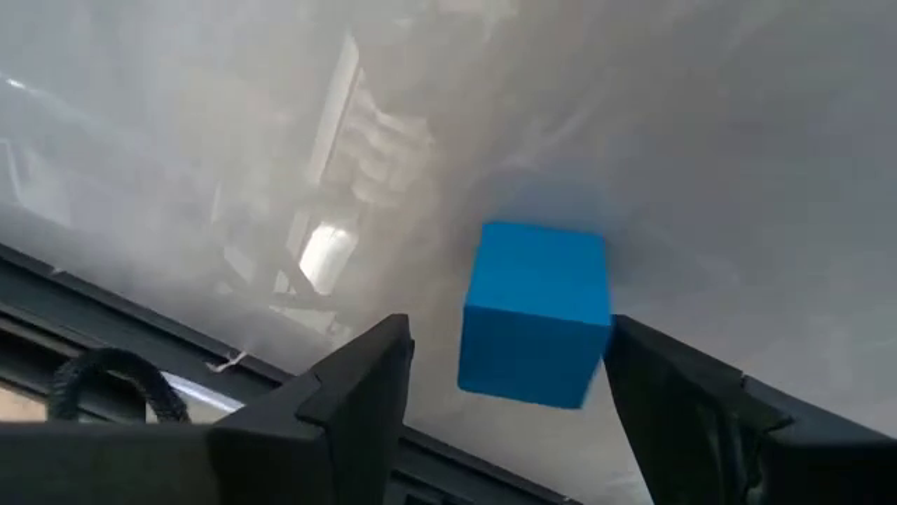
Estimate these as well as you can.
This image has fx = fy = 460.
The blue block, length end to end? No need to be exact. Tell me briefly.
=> Probably 40 mm.
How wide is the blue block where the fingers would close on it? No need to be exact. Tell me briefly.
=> 27 mm wide.
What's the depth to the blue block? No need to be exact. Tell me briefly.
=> 87 mm.
